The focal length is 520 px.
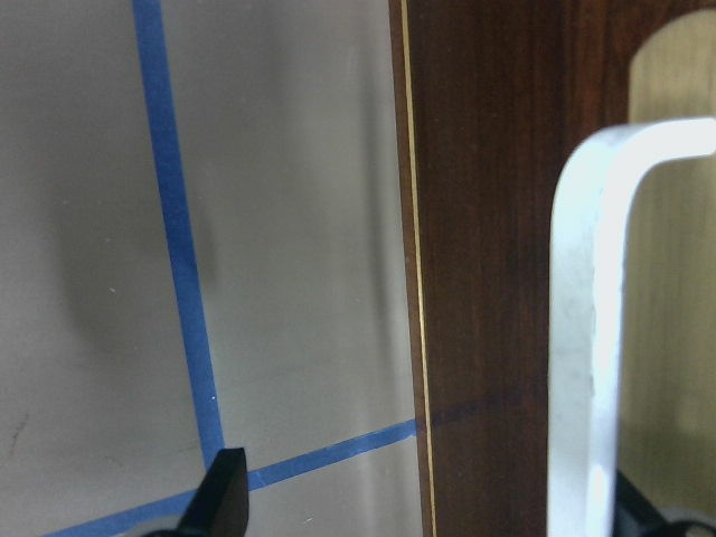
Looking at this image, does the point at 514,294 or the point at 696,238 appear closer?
the point at 696,238

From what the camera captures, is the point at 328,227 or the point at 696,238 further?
the point at 328,227

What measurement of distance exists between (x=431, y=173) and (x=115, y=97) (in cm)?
12.7

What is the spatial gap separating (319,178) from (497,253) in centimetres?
8.8

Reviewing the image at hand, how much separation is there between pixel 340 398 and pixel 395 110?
142 millimetres

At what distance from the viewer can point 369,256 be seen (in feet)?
0.823

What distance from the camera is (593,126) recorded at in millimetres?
142

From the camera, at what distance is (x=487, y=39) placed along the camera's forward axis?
0.577 ft

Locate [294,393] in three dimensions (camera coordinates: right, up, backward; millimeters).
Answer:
(-31, -58, -245)

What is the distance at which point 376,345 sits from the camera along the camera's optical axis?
26.0cm

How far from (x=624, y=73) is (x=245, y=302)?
165 mm

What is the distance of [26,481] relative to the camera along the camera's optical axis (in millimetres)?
201

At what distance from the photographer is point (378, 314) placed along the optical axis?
0.258 meters

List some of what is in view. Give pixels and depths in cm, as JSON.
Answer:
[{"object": "white handle", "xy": [583, 336], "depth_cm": 12.1}]

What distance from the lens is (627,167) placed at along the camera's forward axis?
0.356 feet

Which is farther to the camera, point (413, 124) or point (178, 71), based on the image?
point (413, 124)

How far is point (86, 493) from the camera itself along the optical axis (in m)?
0.212

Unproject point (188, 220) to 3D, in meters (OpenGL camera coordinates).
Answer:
(-0.071, 0.020, -0.212)
